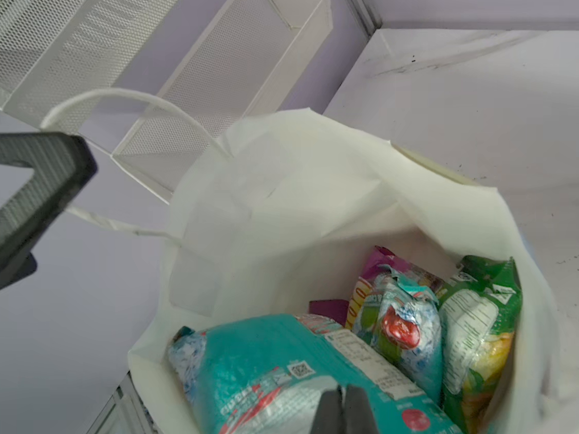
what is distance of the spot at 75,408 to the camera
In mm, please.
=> Around 628 millimetres.
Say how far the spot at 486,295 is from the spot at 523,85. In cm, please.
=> About 35.6 centimetres.
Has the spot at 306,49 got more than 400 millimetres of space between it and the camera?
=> Yes.
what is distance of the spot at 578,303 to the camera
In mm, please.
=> 289 millimetres, roughly.
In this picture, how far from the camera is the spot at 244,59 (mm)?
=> Depth: 545 millimetres.
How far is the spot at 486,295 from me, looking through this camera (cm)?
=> About 19.5 centimetres.
